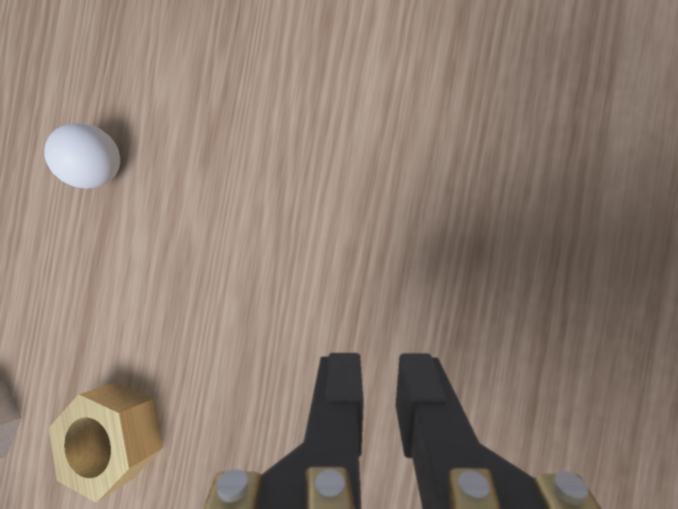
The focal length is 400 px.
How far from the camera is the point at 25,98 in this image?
0.21 m

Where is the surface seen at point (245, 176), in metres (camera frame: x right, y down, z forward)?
(-0.041, -0.034, 0.175)

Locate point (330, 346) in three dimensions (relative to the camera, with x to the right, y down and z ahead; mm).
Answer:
(-4, 37, 160)

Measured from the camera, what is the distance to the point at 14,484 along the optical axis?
202mm

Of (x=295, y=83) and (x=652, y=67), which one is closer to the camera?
(x=652, y=67)

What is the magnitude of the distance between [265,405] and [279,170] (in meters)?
0.10

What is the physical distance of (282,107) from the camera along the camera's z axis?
0.562 ft

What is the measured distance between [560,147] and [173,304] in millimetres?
171

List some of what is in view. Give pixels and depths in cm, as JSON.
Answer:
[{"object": "ball", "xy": [82, 155], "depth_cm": 16.9}, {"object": "nut", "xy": [90, 443], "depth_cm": 18.1}]

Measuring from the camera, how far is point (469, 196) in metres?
0.15

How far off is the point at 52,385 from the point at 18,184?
10.8cm

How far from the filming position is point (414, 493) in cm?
14.9

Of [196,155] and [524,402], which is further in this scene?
[196,155]

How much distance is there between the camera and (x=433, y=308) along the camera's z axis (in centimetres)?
15.0

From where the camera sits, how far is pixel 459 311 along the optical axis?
14.8cm

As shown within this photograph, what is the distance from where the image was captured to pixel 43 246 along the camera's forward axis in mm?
204

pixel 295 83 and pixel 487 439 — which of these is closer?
pixel 487 439

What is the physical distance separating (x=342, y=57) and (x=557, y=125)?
88mm
